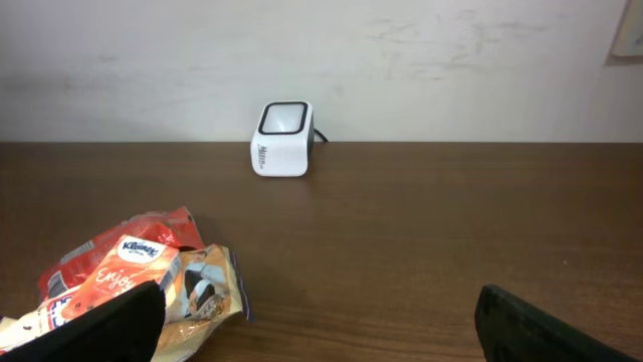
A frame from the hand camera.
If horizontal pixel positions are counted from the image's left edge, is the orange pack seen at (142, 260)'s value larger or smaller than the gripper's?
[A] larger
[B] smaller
[B] smaller
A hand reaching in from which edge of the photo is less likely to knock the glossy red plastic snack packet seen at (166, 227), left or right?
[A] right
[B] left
[A] right
